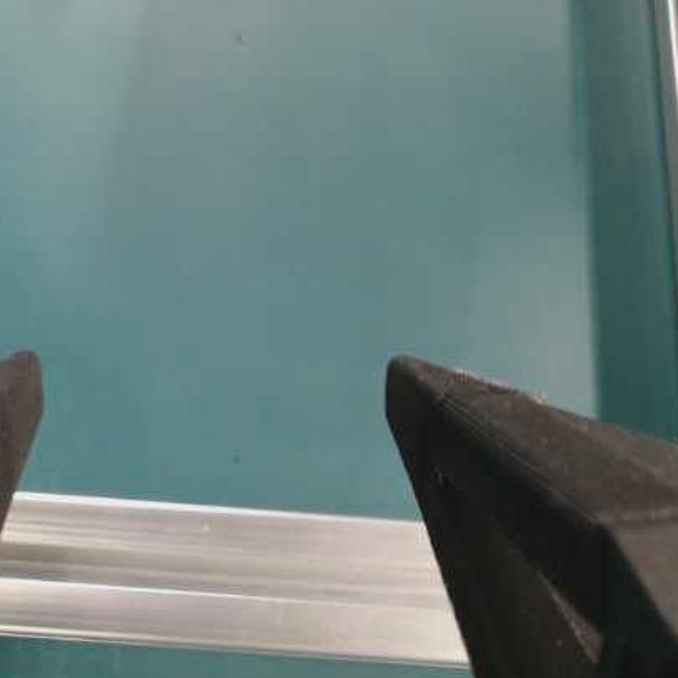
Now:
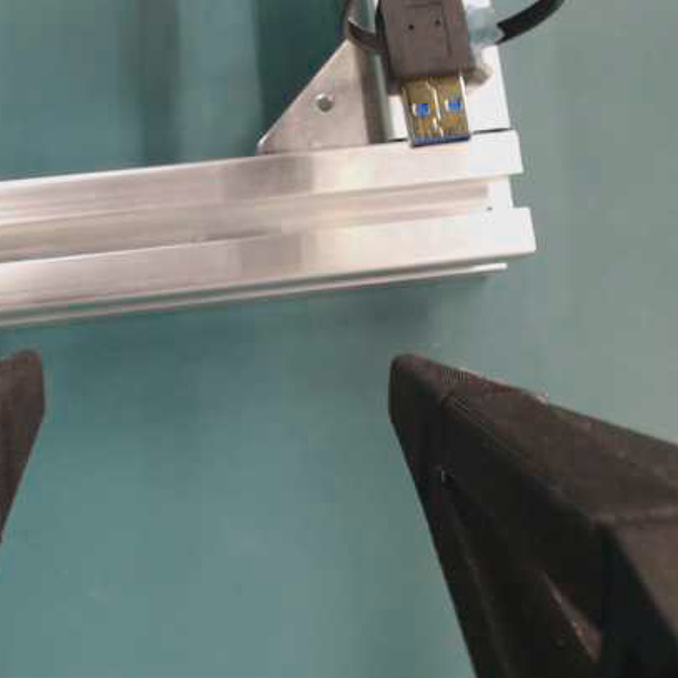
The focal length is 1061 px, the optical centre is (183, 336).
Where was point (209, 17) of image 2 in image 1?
[551, 366]
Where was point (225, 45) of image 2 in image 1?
[565, 397]
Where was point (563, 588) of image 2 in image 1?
on the gripper
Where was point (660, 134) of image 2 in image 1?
out of view
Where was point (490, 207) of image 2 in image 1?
out of view
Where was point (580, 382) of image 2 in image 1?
out of view
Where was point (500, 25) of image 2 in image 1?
out of view
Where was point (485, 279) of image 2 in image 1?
out of view
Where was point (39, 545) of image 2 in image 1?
out of view
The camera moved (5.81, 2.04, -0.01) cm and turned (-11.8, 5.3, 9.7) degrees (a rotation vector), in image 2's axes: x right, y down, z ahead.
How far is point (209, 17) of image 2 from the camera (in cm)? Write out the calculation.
Same point in image 1: (551, 366)
Lens distortion: small
With the camera's turn undone = (551, 366) rotated by (11.8, -5.3, -9.7) degrees = (432, 94)
Disparity in x = 432 − 209 = 223 px
Pixels from centre = 432 − 183 = 249 px
Depth = (focal length × move right − pixels from centre × move ahead) / disparity = (1061 × 5.81 − 249 × (-0.01)) / 223 = (6164.41 − (-2.49)) / 223 = 6166.9 / 223 = 27.7 cm
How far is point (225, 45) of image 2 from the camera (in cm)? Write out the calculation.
Same point in image 1: (565, 397)
Lens distortion: small
With the camera's turn undone = (565, 397) rotated by (11.8, -5.3, -9.7) degrees = (449, 123)
Disparity in x = 449 − 225 = 224 px
Pixels from centre = 449 − 183 = 266 px
Depth = (focal length × move right − pixels from centre × move ahead) / disparity = (1061 × 5.81 − 266 × (-0.01)) / 224 = (6164.41 − (-2.66)) / 224 = 6167.07 / 224 = 27.5 cm
